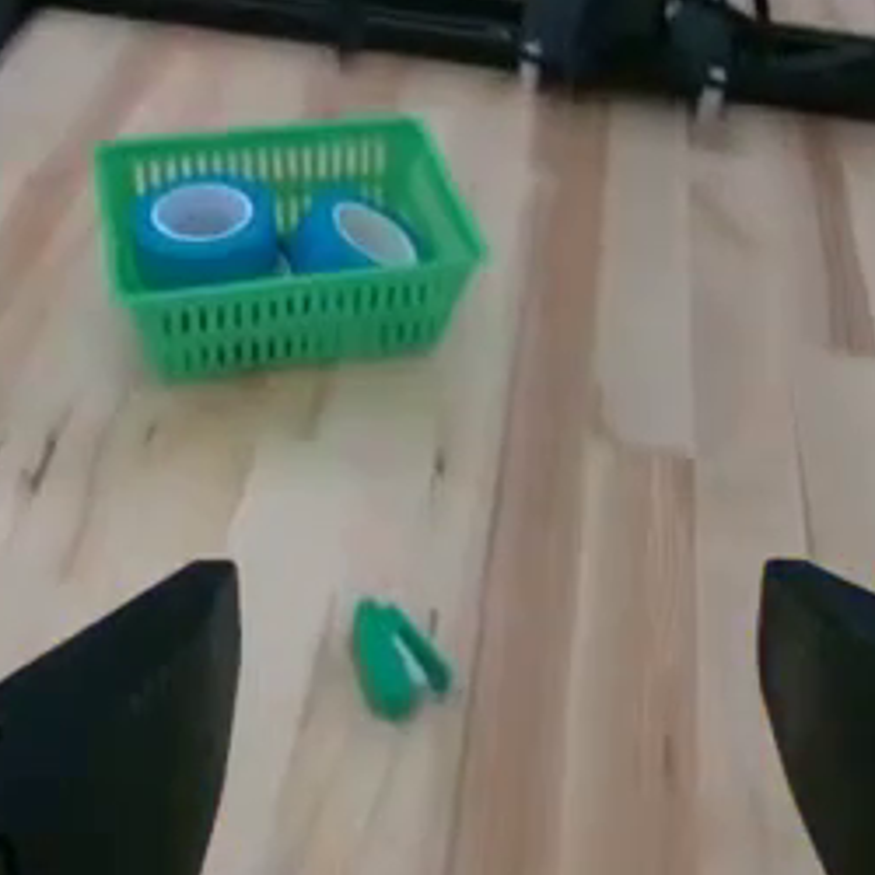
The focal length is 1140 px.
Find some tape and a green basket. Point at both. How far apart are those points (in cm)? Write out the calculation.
Tape: pixel (204, 229), depth ~ 49.1 cm
Green basket: pixel (274, 323), depth ~ 46.4 cm
Difference in the image plane ~ 5.4 cm
Depth difference = 49.1 - 46.4 = 2.7 cm
Distance = sqrt(difference in the image plane**2 + depth difference**2) = sqrt(5.4**2 + 2.7**2) = 6.0 cm
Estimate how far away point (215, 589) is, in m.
0.10
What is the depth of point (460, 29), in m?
0.69
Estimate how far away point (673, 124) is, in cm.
65.3
